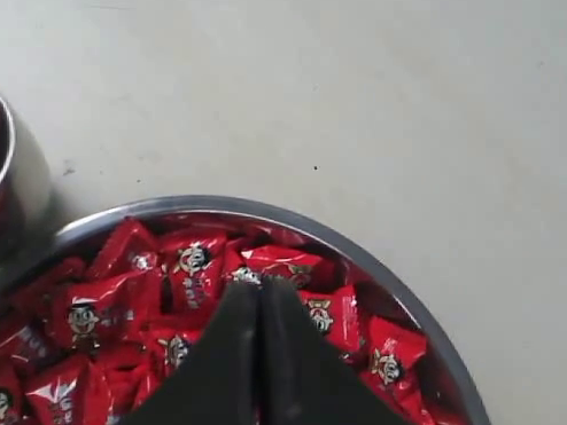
Tell me the distance between the camera and pixel (62, 278). Use m. Answer in JSON.
=> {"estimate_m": 0.227}
Tell me the distance between the camera and the candies at (116, 309). Use m. Answer in JSON.
=> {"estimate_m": 0.223}
Tell me the distance between the camera and the cup at (25, 178). Use m. Answer in JSON.
=> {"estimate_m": 0.206}
